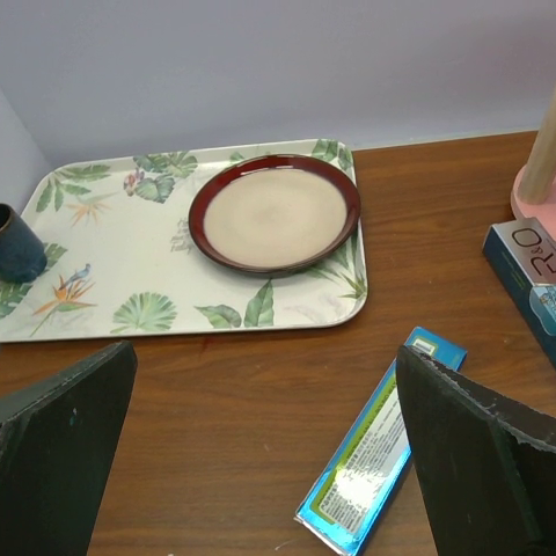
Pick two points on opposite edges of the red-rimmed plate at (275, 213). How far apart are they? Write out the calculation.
Real size ≈ 20.2 cm
Edges: (189, 214), (359, 214)
Size in pixels = 359 − 189 = 170 px
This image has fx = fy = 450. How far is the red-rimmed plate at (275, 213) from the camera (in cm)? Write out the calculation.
Distance = focal length × real size / size in pixels = 450 × 20.2 / 170 = 53.5 cm
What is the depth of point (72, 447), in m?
0.104
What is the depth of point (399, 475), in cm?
32.6
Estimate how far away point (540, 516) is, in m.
0.067
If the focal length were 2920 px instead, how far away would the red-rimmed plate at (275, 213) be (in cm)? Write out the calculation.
Distance = focal length × real size / size in pixels = 2920 × 20.2 / 170 = 347.0 cm
